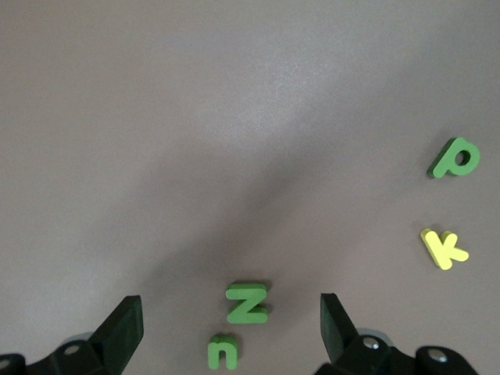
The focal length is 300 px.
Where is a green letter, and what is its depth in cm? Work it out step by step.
Pixel: (245, 312)
Opposite edges: (246, 283), (246, 323)
Apparent size = 323 - 283 = 40 px
Real size ≈ 3.1 cm
Depth = focal length * real size / apparent size = 300 * 3.1 / 40 = 23.2 cm
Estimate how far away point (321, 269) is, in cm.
23.5
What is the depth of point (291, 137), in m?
0.22
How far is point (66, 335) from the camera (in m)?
0.25
